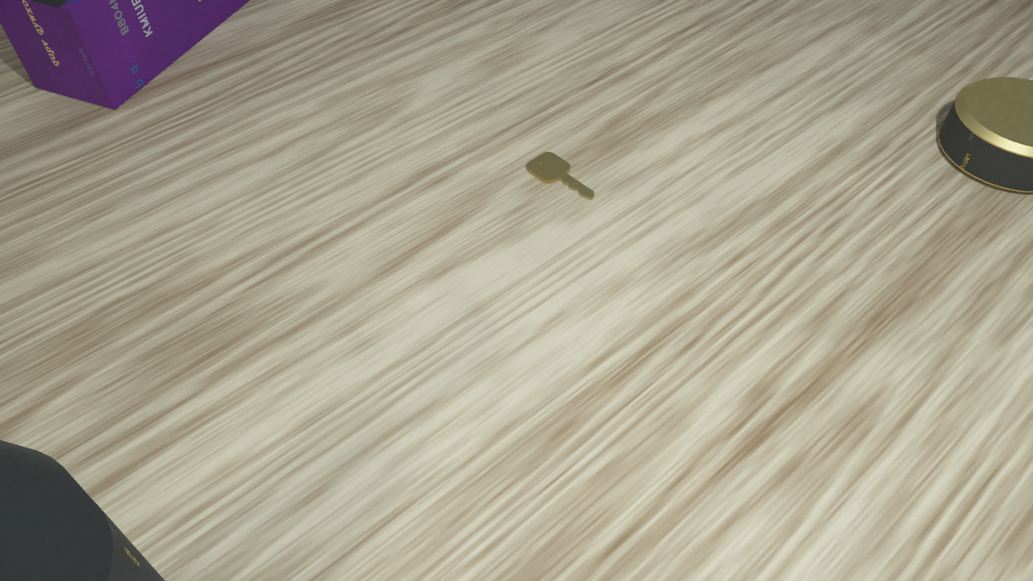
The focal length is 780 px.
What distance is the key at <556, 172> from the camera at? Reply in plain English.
The key at <556, 172> lies at roughly 50.6 cm from the camera.

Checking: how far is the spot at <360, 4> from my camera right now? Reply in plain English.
The picture puts the spot at <360, 4> at a depth of 65.0 cm.

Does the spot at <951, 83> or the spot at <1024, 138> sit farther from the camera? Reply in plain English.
Between the spot at <951, 83> and the spot at <1024, 138>, the more distant from the lens is the spot at <951, 83>.

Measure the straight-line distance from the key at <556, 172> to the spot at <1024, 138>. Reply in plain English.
Measured in 3D, the distance from the key at <556, 172> to the spot at <1024, 138> is 28.8 cm.

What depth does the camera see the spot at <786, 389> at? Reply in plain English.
The spot at <786, 389> is at a depth of 40.0 cm.

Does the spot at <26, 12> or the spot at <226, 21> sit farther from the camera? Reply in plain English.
Between the spot at <26, 12> and the spot at <226, 21>, the one lying at greater depth is the spot at <226, 21>.

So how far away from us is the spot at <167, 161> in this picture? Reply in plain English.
Seen from the camera, the spot at <167, 161> lies at a depth of 51.6 cm.

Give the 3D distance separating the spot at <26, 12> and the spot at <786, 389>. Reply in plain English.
The actual distance between the spot at <26, 12> and the spot at <786, 389> is close to 52.7 cm.

